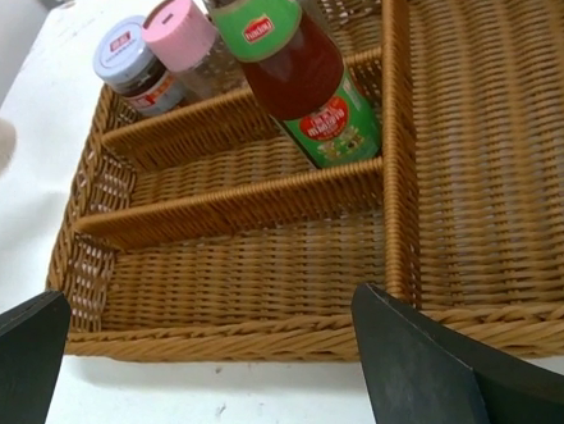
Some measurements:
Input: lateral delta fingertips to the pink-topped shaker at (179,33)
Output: 2.6 centimeters to the left
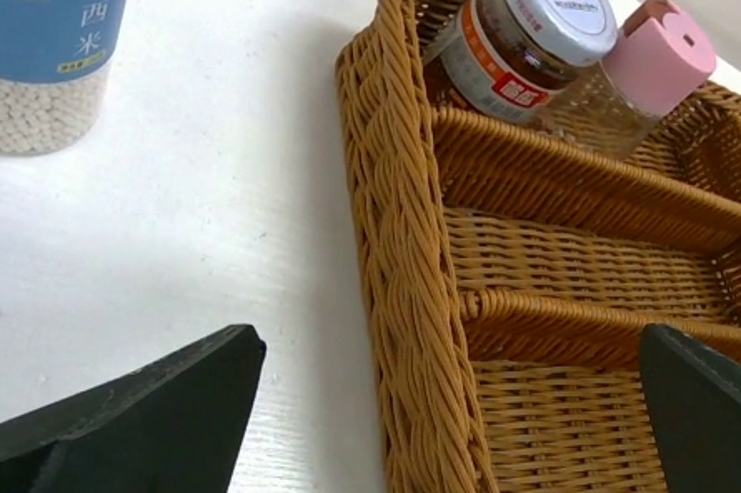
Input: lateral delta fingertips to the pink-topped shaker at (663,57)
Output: 9.4 centimeters to the right
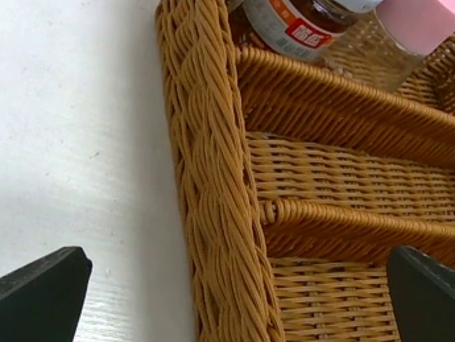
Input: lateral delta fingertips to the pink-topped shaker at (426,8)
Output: 10.0 centimeters to the right
